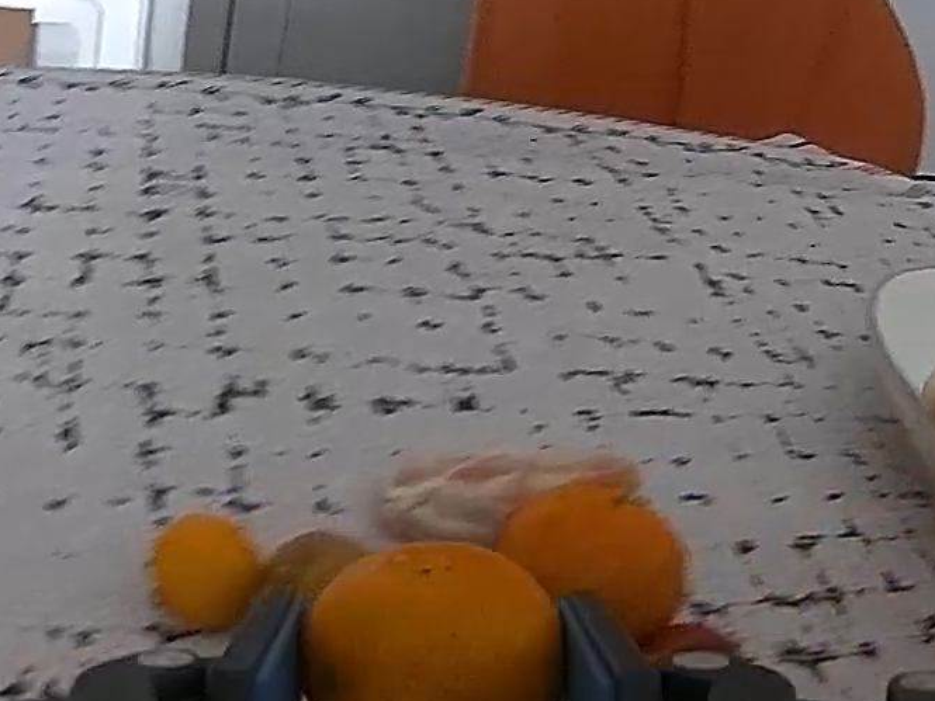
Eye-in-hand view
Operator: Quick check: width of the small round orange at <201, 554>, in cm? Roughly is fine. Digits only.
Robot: 2
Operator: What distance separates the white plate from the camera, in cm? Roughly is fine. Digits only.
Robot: 37
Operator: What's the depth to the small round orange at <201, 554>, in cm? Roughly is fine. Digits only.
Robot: 21
